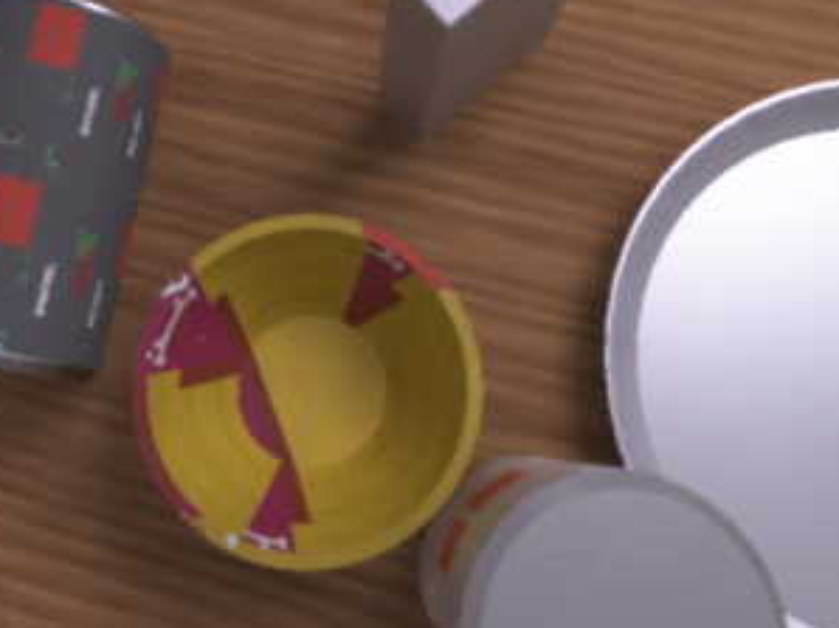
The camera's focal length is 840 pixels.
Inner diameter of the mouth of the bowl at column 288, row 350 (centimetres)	9.8 cm
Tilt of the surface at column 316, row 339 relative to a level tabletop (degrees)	0°
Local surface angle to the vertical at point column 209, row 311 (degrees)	29°
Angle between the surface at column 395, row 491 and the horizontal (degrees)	62°
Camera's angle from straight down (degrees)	9°
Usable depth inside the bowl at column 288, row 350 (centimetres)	4.0 cm
